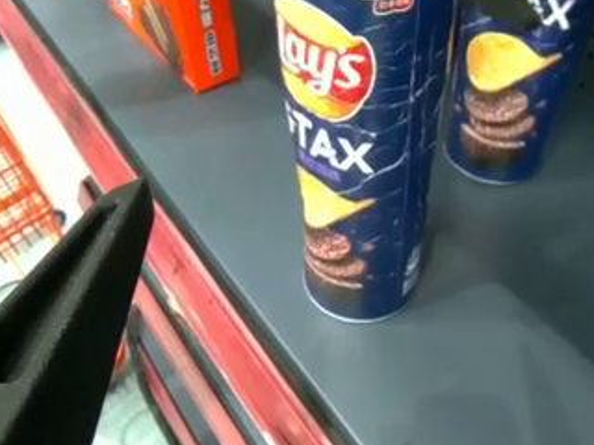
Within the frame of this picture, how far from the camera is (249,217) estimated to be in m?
0.397

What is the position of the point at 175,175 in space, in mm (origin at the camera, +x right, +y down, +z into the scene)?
(-80, -33, 429)

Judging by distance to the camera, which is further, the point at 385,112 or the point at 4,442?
the point at 385,112

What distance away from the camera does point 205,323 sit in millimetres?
382

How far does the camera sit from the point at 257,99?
0.476 m

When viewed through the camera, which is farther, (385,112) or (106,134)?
(106,134)

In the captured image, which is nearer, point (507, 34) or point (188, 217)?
point (507, 34)

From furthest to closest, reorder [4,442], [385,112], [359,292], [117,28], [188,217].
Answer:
[117,28]
[188,217]
[359,292]
[385,112]
[4,442]

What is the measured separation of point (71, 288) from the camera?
9.5 centimetres

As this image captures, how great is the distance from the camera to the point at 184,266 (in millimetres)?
395

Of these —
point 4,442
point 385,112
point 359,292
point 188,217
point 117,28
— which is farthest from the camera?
point 117,28

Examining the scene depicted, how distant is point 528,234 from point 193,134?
0.797ft

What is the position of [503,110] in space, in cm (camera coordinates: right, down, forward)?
(12.1, -6.6, 34.8)

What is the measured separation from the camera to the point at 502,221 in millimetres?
376

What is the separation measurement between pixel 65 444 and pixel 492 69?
0.306 metres

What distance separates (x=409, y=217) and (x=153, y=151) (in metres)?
0.236

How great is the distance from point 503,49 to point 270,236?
17.4 cm

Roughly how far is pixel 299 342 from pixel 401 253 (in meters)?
0.081

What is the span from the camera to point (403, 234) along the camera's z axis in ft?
0.919

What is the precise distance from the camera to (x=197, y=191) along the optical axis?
0.416 m

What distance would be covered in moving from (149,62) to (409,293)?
31.1cm

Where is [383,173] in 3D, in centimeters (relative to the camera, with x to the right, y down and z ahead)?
(3.5, -2.0, 24.2)

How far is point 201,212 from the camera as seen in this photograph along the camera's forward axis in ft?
1.327
